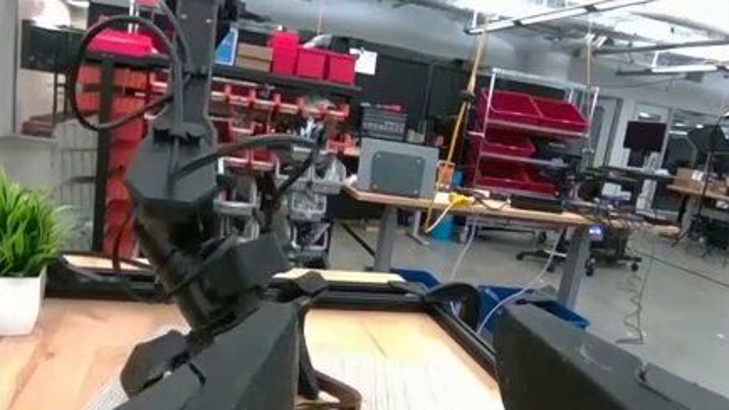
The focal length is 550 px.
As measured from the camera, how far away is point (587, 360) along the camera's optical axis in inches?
3.00

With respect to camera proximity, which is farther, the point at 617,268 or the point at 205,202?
the point at 617,268

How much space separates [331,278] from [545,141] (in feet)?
13.341

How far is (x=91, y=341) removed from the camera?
1.866 ft

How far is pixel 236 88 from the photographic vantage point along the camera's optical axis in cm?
221.6

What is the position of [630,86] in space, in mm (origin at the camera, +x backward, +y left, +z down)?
(-5420, -2587, -1148)

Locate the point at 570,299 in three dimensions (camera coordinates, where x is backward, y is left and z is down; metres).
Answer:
(-2.910, -1.088, 0.505)

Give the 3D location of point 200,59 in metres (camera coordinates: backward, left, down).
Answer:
(-0.505, 0.152, -0.135)

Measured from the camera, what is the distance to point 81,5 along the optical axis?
4621 millimetres

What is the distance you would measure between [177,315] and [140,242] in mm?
264

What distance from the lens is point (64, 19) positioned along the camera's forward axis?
4611 mm

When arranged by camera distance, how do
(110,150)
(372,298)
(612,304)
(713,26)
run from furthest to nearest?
(713,26)
(612,304)
(110,150)
(372,298)

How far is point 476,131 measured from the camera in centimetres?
446.8

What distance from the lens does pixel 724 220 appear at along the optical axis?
5.187 meters

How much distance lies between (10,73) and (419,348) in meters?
5.069

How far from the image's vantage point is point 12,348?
528 millimetres

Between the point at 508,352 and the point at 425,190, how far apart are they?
2281 millimetres

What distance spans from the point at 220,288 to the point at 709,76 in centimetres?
624.1

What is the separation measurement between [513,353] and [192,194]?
32.1 centimetres

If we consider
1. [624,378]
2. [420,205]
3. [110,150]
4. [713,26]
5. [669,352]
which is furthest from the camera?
[713,26]

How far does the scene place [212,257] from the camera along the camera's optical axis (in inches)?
15.47

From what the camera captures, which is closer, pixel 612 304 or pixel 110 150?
pixel 110 150

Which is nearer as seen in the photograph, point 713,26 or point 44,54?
point 44,54
